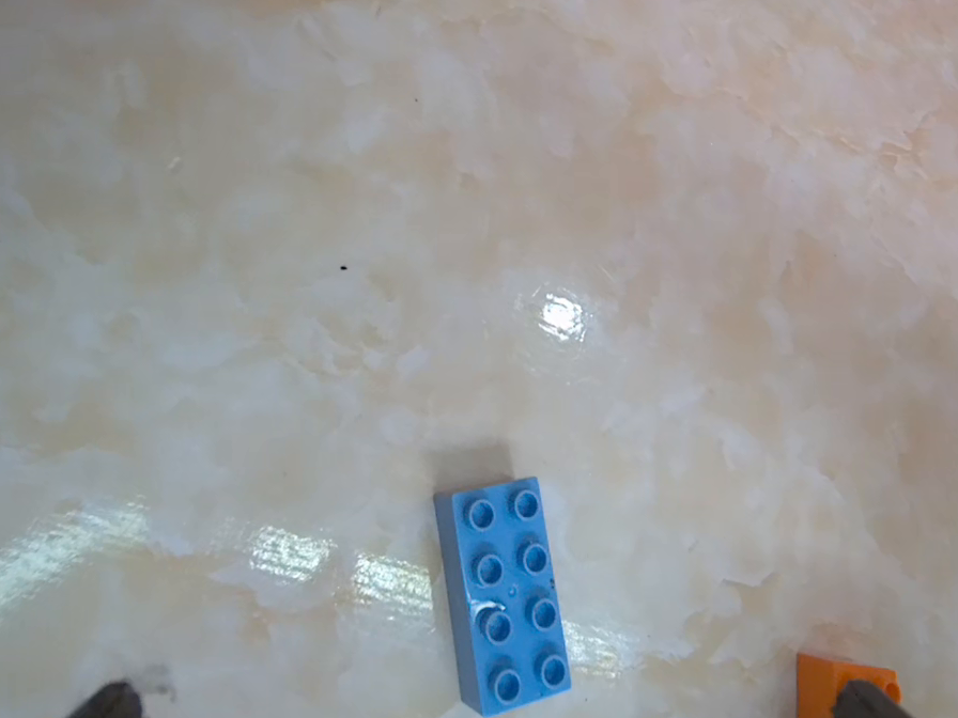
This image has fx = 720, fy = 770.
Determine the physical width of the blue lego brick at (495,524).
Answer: About 3.4 cm.
